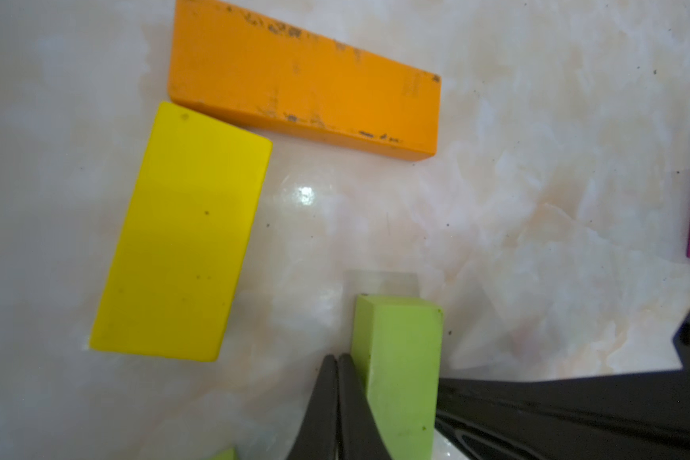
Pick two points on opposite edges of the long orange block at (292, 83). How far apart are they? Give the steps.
Actual span ≈ 8.5 cm
Opposite edges: (172, 44), (437, 132)
Span in pixels = sqrt((437 - 172)^2 + (132 - 44)^2) = 279 px
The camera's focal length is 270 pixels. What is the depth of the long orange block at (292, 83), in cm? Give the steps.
Depth = focal length * actual span / span in pixels = 270 * 8.5 / 279 = 8.2 cm
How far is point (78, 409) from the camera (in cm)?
7.4
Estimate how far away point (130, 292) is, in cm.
6.6
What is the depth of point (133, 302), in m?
0.066
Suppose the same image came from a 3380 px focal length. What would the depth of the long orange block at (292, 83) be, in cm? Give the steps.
Depth = focal length * actual span / span in pixels = 3380 * 8.5 / 279 = 103.0 cm
